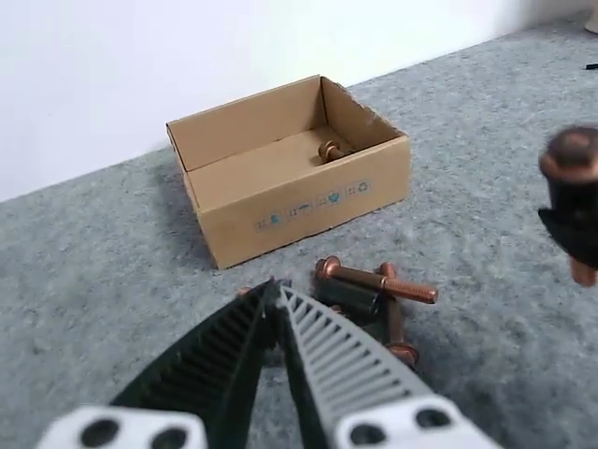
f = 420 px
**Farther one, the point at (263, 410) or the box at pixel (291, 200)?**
the box at pixel (291, 200)

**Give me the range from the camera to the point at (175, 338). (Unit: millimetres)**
254 mm

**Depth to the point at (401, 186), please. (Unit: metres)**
0.305 m

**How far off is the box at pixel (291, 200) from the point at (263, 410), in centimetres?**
12.4 cm

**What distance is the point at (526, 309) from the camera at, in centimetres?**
22.7 cm

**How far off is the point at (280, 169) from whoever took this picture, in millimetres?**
370 mm

